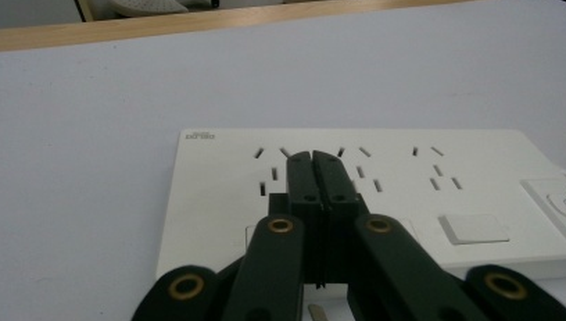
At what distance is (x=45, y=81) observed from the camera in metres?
0.22

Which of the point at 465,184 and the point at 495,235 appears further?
the point at 465,184

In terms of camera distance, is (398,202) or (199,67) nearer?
(398,202)

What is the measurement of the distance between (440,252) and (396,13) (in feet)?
1.18

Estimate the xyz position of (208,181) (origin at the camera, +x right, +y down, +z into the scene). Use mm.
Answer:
(-35, 10, 141)

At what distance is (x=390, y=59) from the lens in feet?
0.99

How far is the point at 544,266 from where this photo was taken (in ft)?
0.45

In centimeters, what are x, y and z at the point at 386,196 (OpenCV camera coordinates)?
(5.0, 1.7, 14.5)

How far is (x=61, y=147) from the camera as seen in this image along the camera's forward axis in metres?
0.18

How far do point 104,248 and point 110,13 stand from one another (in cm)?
184.7

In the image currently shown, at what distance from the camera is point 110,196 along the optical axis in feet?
0.52

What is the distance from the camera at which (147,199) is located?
0.521 feet

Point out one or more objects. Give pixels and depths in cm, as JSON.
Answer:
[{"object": "small metal prong", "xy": [318, 313], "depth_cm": 9.7}]

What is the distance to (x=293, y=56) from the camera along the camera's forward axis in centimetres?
28.3

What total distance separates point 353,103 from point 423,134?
72 mm

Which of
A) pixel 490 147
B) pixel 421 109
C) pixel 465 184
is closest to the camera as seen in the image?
pixel 465 184

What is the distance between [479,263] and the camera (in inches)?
5.02

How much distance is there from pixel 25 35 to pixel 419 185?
1.261ft
